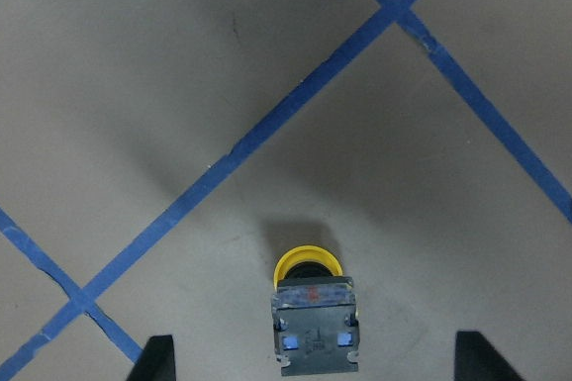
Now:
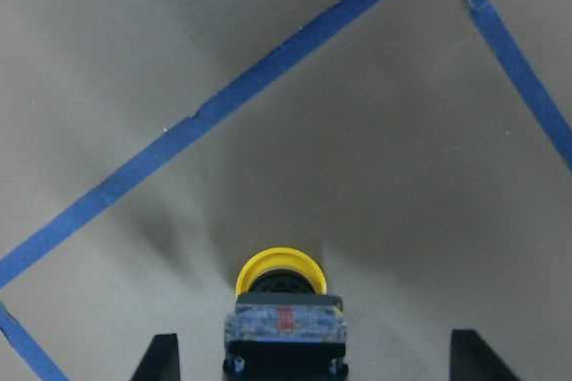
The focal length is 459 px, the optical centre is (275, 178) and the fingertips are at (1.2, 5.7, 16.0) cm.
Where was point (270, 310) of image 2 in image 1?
[301, 289]
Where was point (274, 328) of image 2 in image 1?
[305, 299]
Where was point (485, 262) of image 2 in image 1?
[464, 242]
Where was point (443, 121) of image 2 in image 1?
[418, 137]
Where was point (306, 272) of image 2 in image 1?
[325, 262]
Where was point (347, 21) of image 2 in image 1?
[337, 71]
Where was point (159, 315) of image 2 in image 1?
[218, 305]
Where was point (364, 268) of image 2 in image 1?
[370, 255]
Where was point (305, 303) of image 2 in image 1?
[325, 282]
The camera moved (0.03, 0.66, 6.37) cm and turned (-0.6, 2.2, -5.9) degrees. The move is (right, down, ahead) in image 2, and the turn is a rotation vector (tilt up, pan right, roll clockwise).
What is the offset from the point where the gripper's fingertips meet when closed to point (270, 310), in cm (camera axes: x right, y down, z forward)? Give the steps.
Match in image 1: (301, 289)
Lens distortion: small
Corrected for the turn = (301, 289) rotated by (0.6, -2.2, 5.9) degrees = (272, 285)
Parallax in y = 285 - 310 = -25 px
Pixels from centre = 285 - 178 = 107 px
Depth = (focal length · move down - pixels from centre · move ahead) / parallax = (459 · 0.66 - 107 · 6.37) / (-25) = (302.94 - 681.59) / (-25) = -378.65 / (-25) = 15.1 cm
Right of the camera = (x - centre x) · depth / focal length = (270 - 275) · 15.1 / 459 = -0.2 cm
Down from the camera = (y - centre y) · depth / focal length = (310 - 178) · 15.1 / 459 = 4.3 cm
From the fingertips = (right, down, depth) - fingertips = (-0.2, 4.3, 15.1) - (1.2, 5.7, 16.0) = (-1.4, -1.4, -0.9) cm
Is that point where the fingertips would close? maybe
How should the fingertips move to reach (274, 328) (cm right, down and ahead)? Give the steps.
Match in image 1: (305, 299)
Lens distortion: small
Corrected for the turn = (305, 299) rotated by (0.6, -2.2, 5.9) degrees = (275, 295)
Parallax in y = 295 - 328 = -33 px
Pixels from centre = 295 - 178 = 117 px
Depth = (focal length · move down - pixels from centre · move ahead) / parallax = (459 · 0.66 - 117 · 6.37) / (-33) = (302.94 - 745.29) / (-33) = -442.35 / (-33) = 13.4 cm
Right of the camera = (x - centre x) · depth / focal length = (274 - 275) · 13.4 / 459 = 0.0 cm
Down from the camera = (y - centre y) · depth / focal length = (328 - 178) · 13.4 / 459 = 4.4 cm
From the fingertips = (right, down, depth) - fingertips = (0.0, 4.4, 13.4) - (1.2, 5.7, 16.0) = (-1.2, -1.3, -2.6) cm
Is that point where the fingertips would close? maybe
